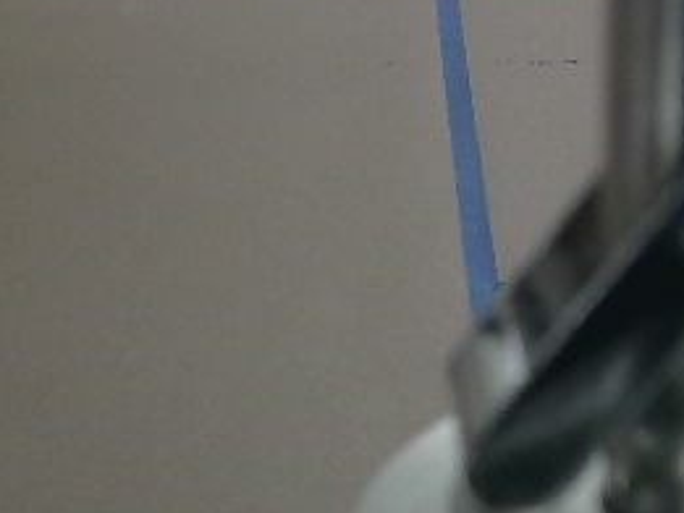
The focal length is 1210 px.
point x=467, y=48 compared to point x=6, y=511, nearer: point x=6, y=511
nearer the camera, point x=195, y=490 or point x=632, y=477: point x=632, y=477
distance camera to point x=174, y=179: 17.1 inches
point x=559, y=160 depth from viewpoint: 17.1 inches
